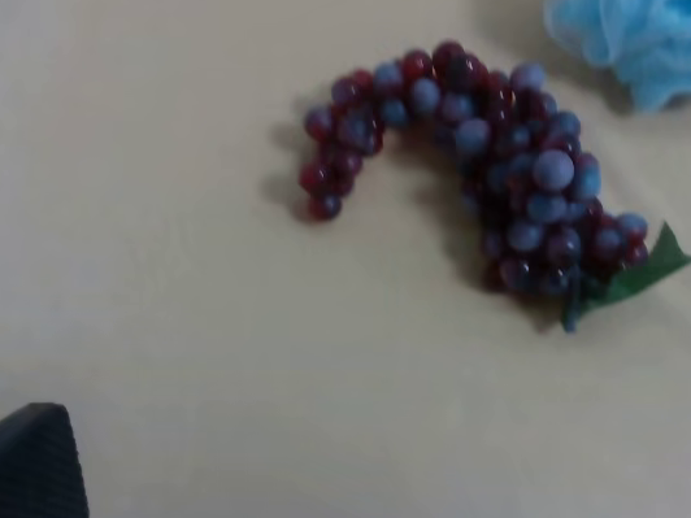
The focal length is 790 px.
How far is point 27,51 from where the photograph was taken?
454 mm

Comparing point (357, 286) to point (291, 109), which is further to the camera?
point (291, 109)

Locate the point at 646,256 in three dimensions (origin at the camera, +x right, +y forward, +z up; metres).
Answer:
(0.150, 0.392, 0.001)

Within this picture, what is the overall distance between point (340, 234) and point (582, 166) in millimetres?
126

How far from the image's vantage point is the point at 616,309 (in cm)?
40.8

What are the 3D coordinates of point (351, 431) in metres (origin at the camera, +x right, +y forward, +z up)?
(0.003, 0.369, -0.081)

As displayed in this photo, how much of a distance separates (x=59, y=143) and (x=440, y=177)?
0.204 m

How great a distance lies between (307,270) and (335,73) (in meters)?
0.129

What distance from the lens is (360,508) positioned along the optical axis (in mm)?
354

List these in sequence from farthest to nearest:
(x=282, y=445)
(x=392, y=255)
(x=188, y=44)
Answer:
(x=188, y=44) → (x=392, y=255) → (x=282, y=445)

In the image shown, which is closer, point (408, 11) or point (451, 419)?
point (451, 419)

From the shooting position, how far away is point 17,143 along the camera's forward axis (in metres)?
0.426

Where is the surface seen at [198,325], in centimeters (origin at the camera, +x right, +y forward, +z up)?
(-7.1, 38.7, -3.2)

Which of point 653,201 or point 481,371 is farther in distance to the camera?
point 653,201

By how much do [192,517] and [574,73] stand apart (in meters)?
0.330

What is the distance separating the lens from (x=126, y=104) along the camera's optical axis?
17.41 inches

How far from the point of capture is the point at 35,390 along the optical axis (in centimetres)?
36.7

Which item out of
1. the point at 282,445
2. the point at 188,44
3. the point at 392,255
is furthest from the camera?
the point at 188,44

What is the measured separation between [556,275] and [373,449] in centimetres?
12.3

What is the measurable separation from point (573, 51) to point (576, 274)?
15.4cm

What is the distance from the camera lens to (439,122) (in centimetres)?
43.1

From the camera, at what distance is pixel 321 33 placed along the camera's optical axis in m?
0.477

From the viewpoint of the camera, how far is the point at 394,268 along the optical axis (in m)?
0.409
